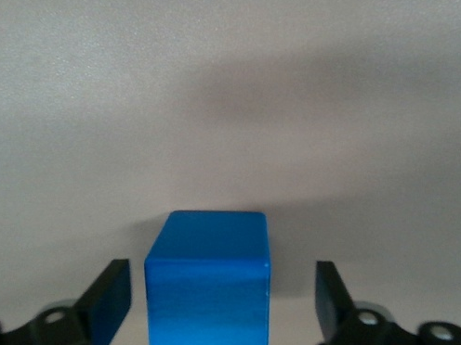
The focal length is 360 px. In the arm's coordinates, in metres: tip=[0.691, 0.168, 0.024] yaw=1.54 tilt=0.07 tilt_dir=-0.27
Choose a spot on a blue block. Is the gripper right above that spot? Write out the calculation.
Blue block: at (209, 295)
Going straight down, the gripper lands at: (226, 273)
Gap right in the picture ~ -0.005 m
Gap up in the picture ~ 0.004 m
Picture right, in the arm's axes = (cos(yaw), sin(yaw)) = (cos(1.54), sin(1.54)) = (0.031, 1.000)
Picture up, in the arm's axes = (-sin(yaw), cos(yaw)) = (-1.000, 0.031)
Move = gap right * picture right + gap up * picture up = -0.005 * (0.031, 1.000) + 0.004 * (-1.000, 0.031) = (-0.004, -0.005) m
New position = tip + move = (0.691, 0.168) + (-0.004, -0.005) = (0.687, 0.163) m
Length of the move = sqrt((-0.004)**2 + (-0.005)**2) = 0.006 m
Lined up (within 0.02 m)? 0.006 < 0.02, so yes
